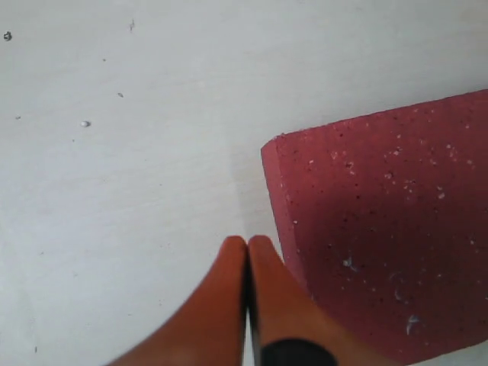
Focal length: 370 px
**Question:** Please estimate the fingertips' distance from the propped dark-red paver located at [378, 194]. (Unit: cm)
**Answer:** 8.7

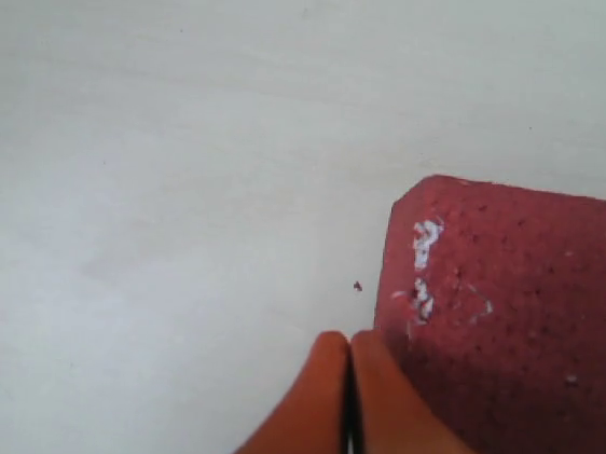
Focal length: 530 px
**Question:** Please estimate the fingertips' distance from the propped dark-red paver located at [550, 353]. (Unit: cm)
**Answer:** 4.7

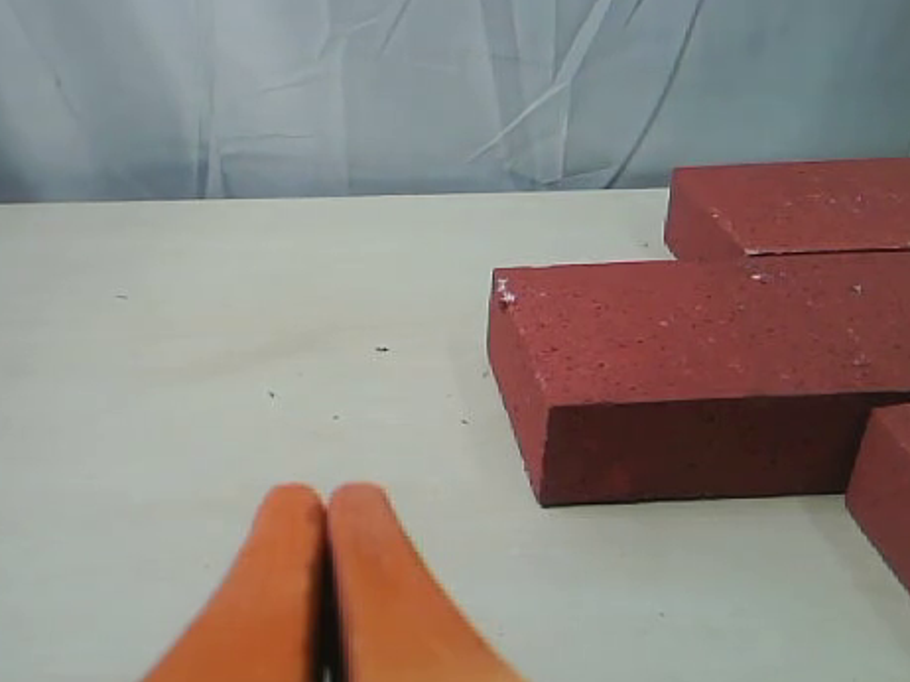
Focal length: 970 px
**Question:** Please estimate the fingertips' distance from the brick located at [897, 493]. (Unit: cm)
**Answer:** 32.6

